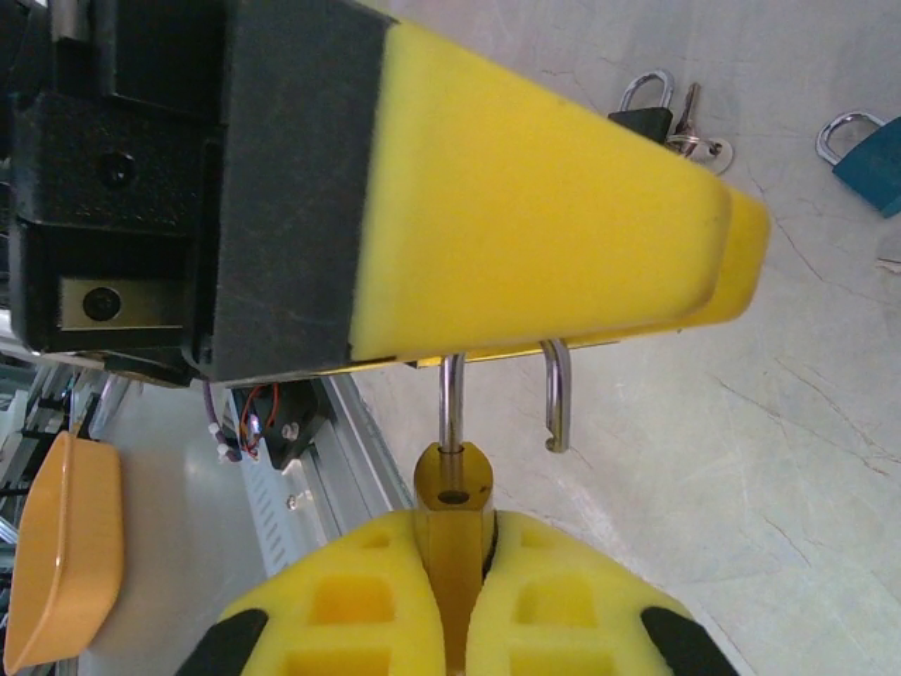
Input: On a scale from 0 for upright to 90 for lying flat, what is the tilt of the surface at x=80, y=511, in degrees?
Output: 9
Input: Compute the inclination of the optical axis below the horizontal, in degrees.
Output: 42
